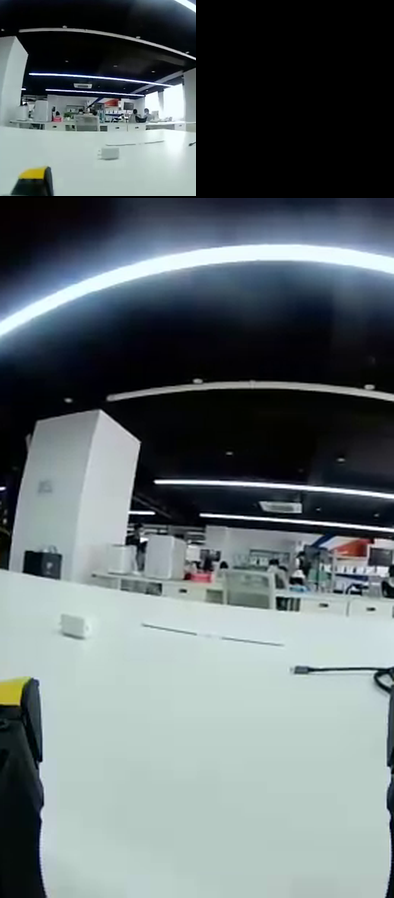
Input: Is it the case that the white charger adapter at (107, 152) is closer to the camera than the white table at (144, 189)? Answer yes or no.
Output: No
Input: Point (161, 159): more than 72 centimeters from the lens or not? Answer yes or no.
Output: No
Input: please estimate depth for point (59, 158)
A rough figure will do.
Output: Looking through the camera, point (59, 158) is about 38 centimeters away.
